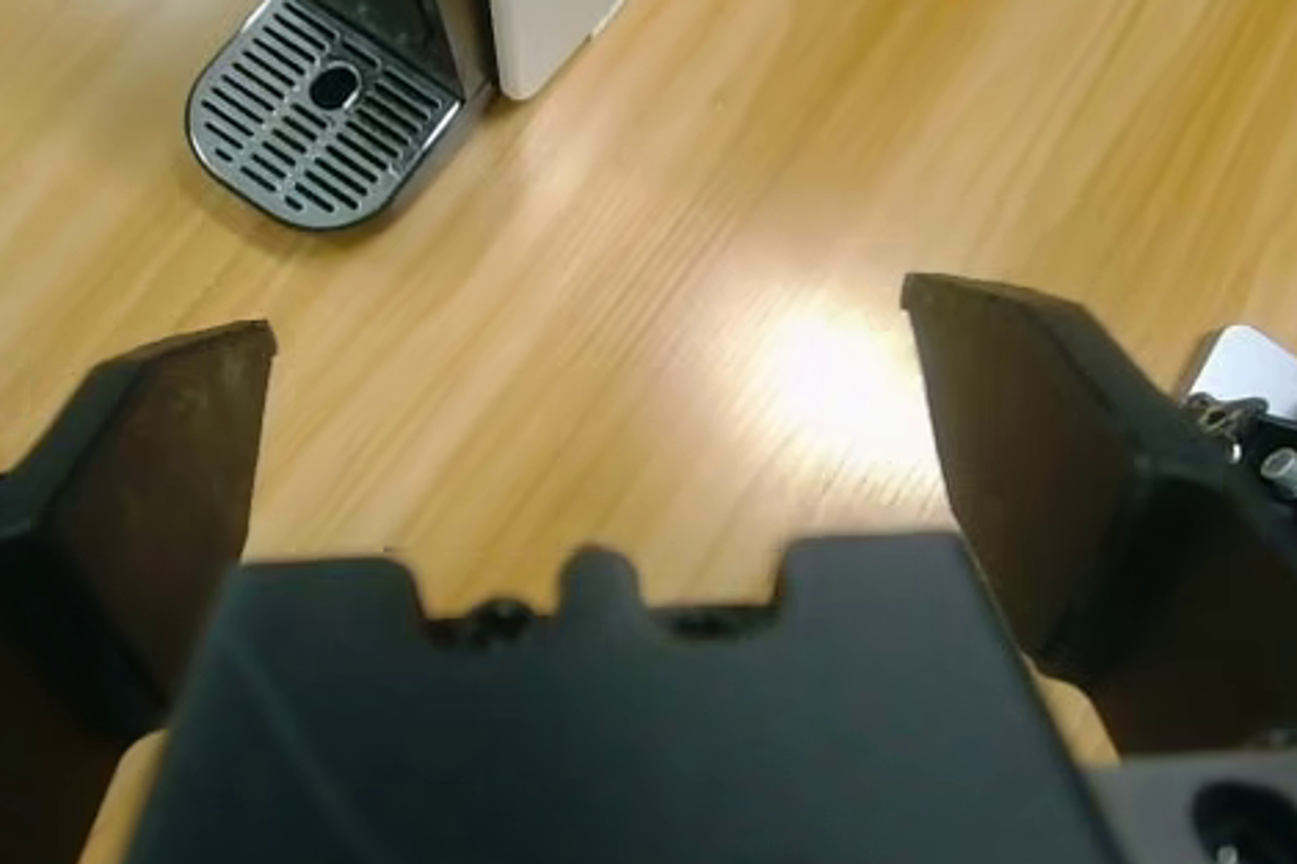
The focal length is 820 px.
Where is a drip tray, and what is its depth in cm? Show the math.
Location: (313, 117)
Edges: (219, 58), (408, 184)
Size in the image = sqrt((408 - 219)**2 + (184 - 58)**2) = 227 px
Real size ~ 8.4 cm
Depth = focal length * real size / size in the image = 820 * 8.4 / 227 = 30.3 cm
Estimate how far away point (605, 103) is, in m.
0.331
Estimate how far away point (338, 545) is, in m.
0.297
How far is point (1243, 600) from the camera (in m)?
0.068
